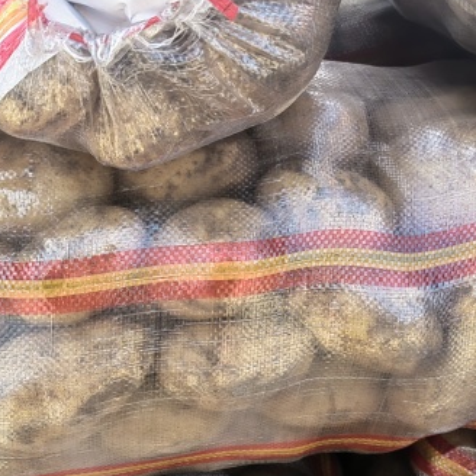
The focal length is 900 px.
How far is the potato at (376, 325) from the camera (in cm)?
61.0
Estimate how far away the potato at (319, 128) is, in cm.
67.5
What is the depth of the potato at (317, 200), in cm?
63.0
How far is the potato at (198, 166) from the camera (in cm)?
65.5
